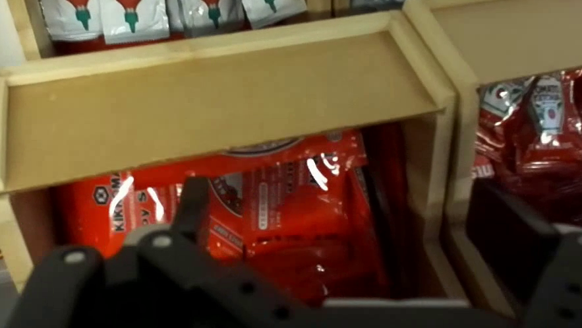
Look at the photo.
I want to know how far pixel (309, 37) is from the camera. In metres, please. About 0.190 metres.
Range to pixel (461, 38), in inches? The camera is 7.5 inches from pixel (461, 38).
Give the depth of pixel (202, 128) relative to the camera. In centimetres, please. It's 16.1 centimetres away.
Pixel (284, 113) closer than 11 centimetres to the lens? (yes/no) no
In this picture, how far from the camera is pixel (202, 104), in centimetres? Close to 16.7 centimetres.
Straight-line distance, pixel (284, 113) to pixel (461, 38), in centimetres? Best guess: 7.8 centimetres.
